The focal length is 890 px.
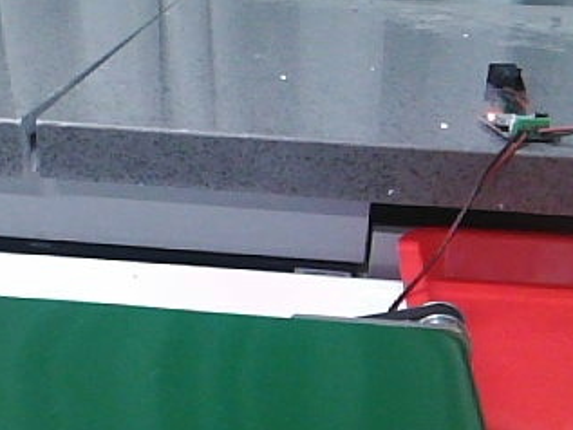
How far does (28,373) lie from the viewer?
34.0 cm

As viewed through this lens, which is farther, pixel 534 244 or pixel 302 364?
pixel 534 244

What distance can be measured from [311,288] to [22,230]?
0.670ft

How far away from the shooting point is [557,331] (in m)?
0.542

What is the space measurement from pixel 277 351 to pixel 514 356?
0.199 metres

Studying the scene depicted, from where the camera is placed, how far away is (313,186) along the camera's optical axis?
0.570 m

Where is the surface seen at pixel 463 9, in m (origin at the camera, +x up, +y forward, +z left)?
(0.238, 1.081, -0.206)

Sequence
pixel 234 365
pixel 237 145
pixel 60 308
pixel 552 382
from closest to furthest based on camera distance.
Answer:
1. pixel 234 365
2. pixel 60 308
3. pixel 552 382
4. pixel 237 145

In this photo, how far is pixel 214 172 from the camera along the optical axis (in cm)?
57.0

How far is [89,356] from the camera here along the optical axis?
0.354 metres

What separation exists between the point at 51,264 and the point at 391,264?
229mm

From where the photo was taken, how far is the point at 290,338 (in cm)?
37.5

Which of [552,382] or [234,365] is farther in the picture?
[552,382]

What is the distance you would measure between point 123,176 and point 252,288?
0.362 feet

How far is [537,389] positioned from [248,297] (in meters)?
0.184

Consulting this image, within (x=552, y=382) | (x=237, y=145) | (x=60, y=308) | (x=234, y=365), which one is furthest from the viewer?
(x=237, y=145)

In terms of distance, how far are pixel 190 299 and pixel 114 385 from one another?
222 mm

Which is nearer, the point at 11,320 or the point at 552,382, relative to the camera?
the point at 11,320

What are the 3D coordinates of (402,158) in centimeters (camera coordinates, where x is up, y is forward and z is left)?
(3.5, 55.9, -7.1)

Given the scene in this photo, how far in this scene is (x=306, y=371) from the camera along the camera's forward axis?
1.162ft

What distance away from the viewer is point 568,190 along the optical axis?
0.559 m

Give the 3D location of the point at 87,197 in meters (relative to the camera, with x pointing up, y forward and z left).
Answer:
(0.012, 0.591, 0.133)

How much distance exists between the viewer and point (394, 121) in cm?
61.1
